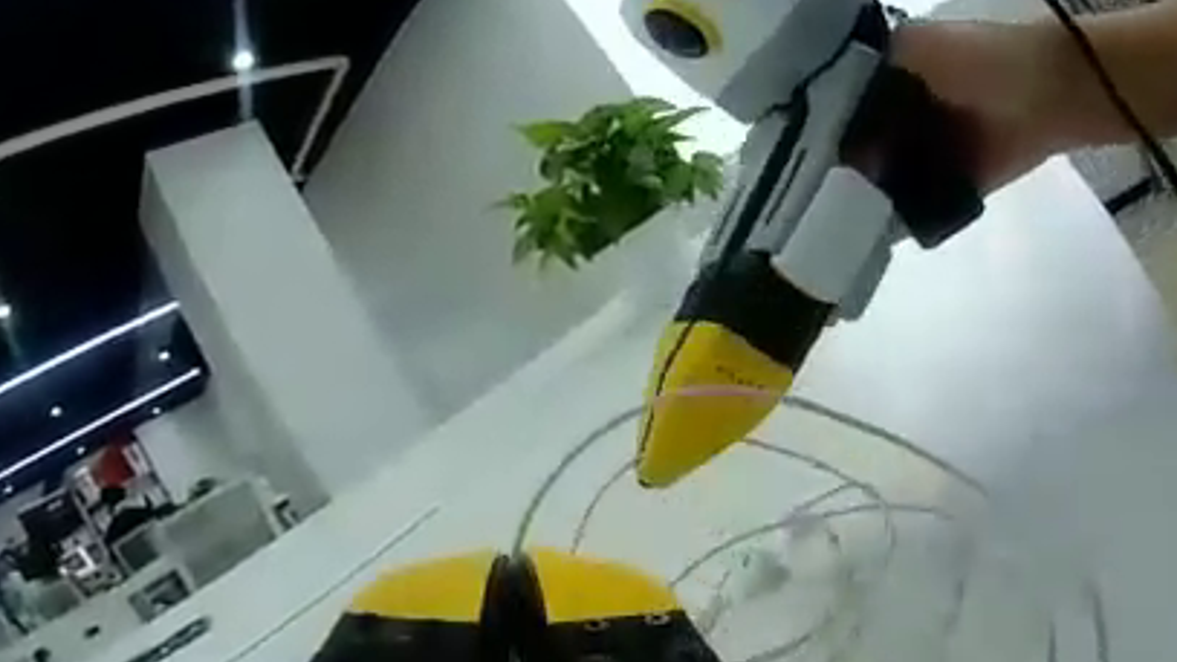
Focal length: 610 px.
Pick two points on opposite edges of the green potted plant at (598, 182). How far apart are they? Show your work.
True size ≈ 36.1 cm
Edge pixels: (501, 207), (712, 155)
Size in the image = √((712 − 501)² + (207 − 155)²) = 217 px
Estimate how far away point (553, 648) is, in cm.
7.4
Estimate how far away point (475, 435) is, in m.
0.841
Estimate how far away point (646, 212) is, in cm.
92.1
